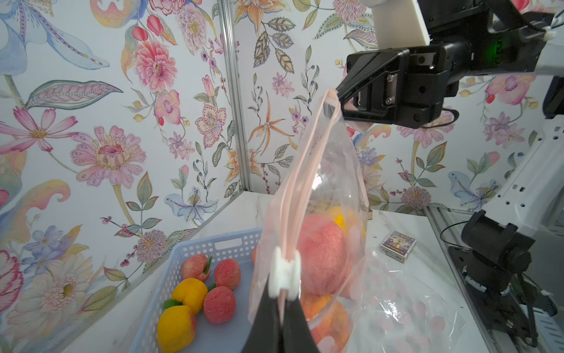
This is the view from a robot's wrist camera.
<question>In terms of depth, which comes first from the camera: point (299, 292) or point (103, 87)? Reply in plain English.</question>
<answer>point (299, 292)</answer>
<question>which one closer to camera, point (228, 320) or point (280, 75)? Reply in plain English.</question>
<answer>I'd say point (228, 320).</answer>
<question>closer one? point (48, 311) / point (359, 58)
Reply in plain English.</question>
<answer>That would be point (359, 58).</answer>
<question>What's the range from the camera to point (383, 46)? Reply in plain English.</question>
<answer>0.210m.</answer>
